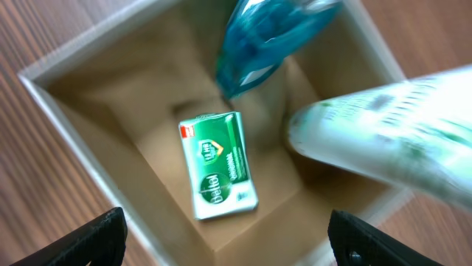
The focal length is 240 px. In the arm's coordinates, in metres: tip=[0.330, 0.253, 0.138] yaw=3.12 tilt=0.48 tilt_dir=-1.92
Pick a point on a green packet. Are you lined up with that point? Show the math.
Green packet: at (212, 136)
Spot straight below the gripper: (212, 175)
Offset right in the picture ≈ -0.001 m
Offset up in the picture ≈ 0.034 m
Picture right, in the arm's axes = (cos(yaw), sin(yaw)) = (cos(3.12), sin(3.12)) = (-1.000, 0.022)
Picture up, in the arm's axes = (-sin(yaw), cos(yaw)) = (-0.022, -1.000)
Move = offset right * picture right + offset up * picture up = -0.001 * (-1.000, 0.022) + 0.034 * (-0.022, -1.000) = (0.000, -0.034) m
Goal = tip + move = (0.330, 0.253) + (0.000, -0.034) = (0.330, 0.219) m
Distance to move = sqrt(0.000^2 + (-0.034)^2) = 0.034 m
Lined up (within 0.02 m)? 0.034 >= 0.02, so no
